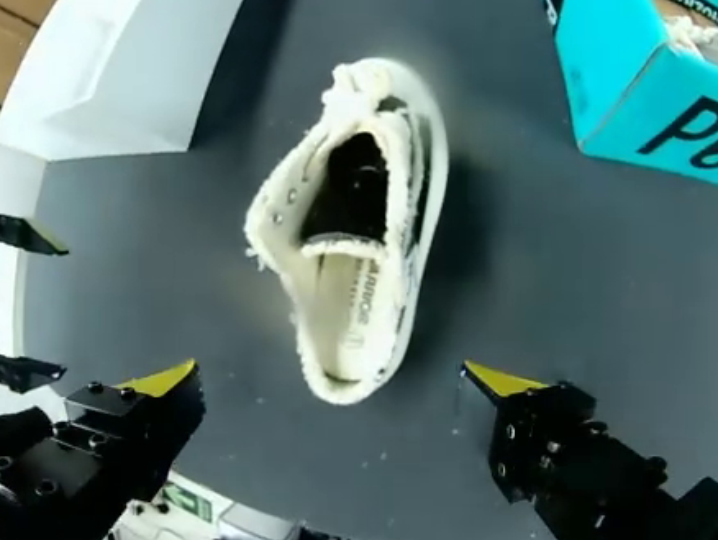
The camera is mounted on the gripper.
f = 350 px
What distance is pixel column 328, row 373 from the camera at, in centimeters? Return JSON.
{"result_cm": 24.3}
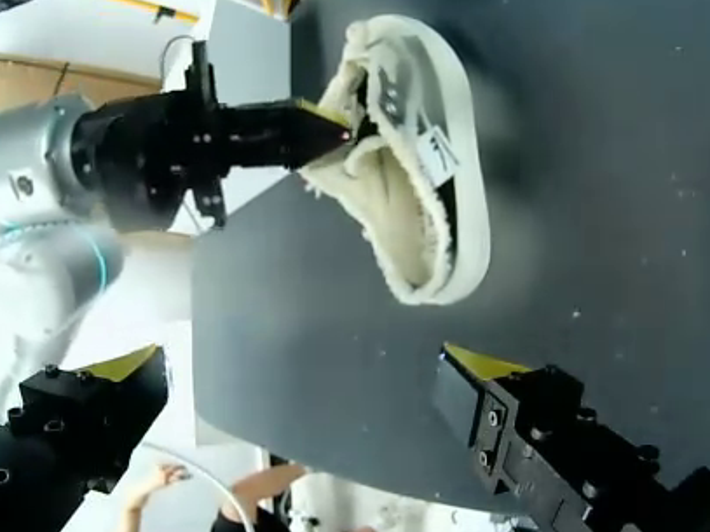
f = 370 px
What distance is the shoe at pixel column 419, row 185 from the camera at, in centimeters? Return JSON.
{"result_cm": 21.9}
